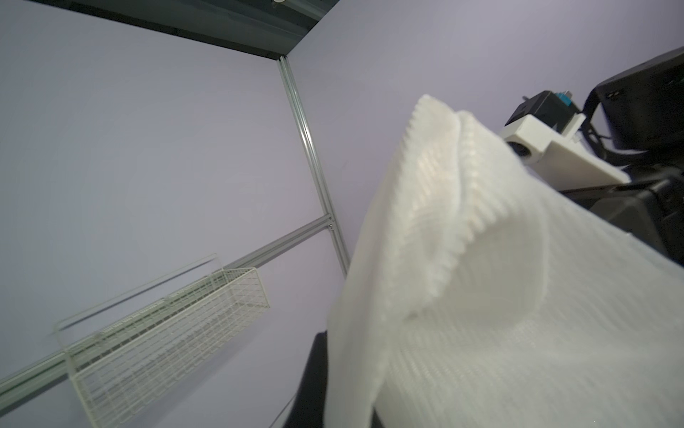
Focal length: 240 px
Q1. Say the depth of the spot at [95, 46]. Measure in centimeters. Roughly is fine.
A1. 47 cm.

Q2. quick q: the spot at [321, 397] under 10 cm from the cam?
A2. Yes.

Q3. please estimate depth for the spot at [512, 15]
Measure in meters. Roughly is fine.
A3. 0.49 m.

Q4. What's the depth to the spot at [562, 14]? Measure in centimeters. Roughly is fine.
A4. 45 cm.

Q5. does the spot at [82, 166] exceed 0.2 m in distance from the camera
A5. Yes.

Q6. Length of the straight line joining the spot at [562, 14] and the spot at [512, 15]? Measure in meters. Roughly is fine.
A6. 0.08 m.

